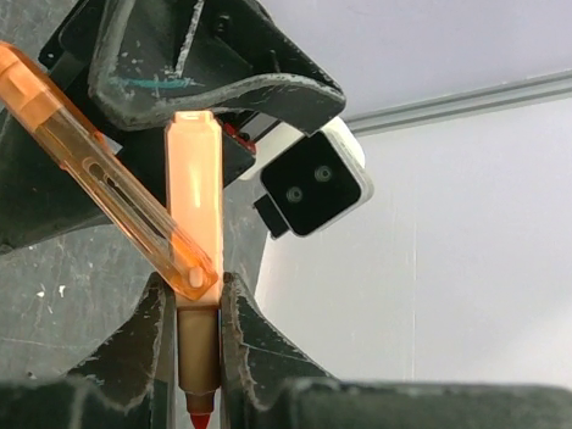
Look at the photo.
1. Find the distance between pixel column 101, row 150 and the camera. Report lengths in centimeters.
Around 12.1 centimeters.
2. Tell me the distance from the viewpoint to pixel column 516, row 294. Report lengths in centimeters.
Around 72.5 centimeters.
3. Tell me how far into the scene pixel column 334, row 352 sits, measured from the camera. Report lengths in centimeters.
Around 75.5 centimeters.
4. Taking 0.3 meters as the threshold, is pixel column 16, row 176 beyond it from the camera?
No.
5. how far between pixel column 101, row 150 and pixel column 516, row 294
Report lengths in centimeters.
Around 70.1 centimeters.
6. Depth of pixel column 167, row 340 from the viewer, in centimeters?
Around 9.3 centimeters.
